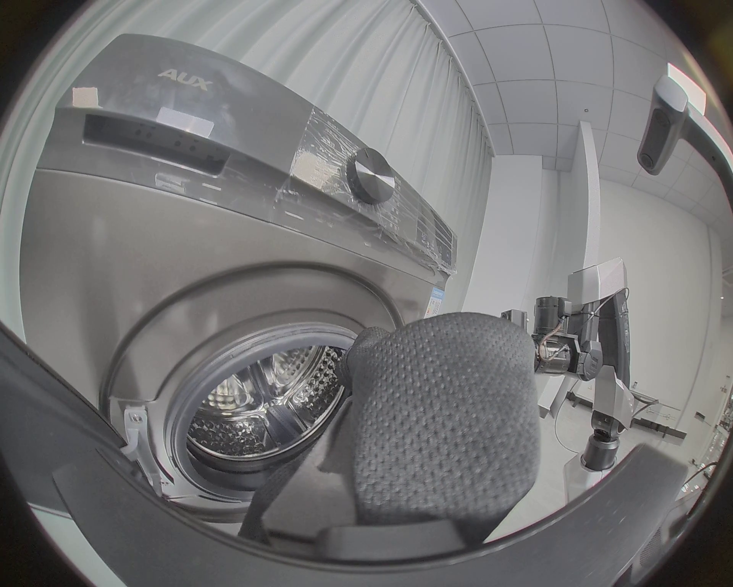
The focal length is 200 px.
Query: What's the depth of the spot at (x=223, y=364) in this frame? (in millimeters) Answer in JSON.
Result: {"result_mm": 148}
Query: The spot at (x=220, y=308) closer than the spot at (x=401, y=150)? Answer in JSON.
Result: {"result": true}
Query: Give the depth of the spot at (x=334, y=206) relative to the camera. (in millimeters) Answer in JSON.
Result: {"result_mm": 176}
